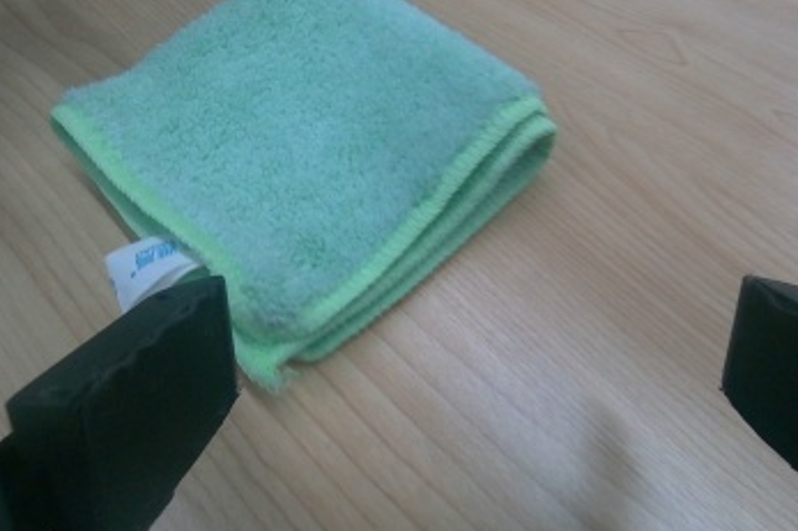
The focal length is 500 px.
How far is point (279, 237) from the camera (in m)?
0.145
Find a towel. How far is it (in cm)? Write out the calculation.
Position in the image: (318, 136)
Endpoints: (178, 240), (446, 26)
Size in the image = √((446 - 178)² + (240 - 26)²) = 343 px
Physical size ≈ 10.9 cm
Depth = focal length × physical size / size in the image = 500 × 10.9 / 343 = 15.9 cm
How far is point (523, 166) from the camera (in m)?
0.164
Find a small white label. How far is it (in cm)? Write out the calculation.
Position in the image: (152, 263)
Endpoints: (113, 285), (180, 246)
Size in the image = √((180 - 113)² + (285 - 246)²) = 78 px
Physical size ≈ 2.1 cm
Depth = focal length × physical size / size in the image = 500 × 2.1 / 78 = 13.5 cm
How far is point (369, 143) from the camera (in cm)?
15.7
